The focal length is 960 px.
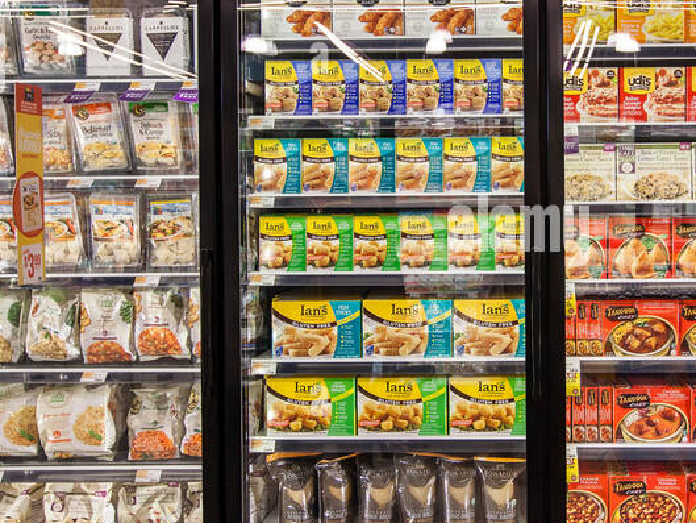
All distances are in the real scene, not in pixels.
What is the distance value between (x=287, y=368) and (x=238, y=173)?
0.81 metres

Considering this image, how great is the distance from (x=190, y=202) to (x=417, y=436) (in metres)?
1.14

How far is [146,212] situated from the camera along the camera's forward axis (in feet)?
11.7

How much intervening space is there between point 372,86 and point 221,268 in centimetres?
86

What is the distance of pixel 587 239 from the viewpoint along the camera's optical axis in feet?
10.6

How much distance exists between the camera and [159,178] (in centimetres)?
344

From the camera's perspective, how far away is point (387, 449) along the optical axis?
3440 mm

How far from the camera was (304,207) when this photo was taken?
357 cm

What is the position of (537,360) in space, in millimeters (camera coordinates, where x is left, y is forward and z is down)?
(-575, 2857, 300)

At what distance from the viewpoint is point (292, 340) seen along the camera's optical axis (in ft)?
11.1

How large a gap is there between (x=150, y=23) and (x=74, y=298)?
985mm

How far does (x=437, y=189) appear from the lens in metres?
3.31

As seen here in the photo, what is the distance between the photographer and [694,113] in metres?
3.17

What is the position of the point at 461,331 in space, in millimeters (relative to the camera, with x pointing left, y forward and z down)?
(-393, 3287, 241)

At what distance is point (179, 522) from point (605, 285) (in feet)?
5.57

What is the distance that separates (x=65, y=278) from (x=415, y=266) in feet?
3.80

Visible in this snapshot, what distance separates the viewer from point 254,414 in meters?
3.38

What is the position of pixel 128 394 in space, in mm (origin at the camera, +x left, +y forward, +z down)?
(764, 3611, 479)
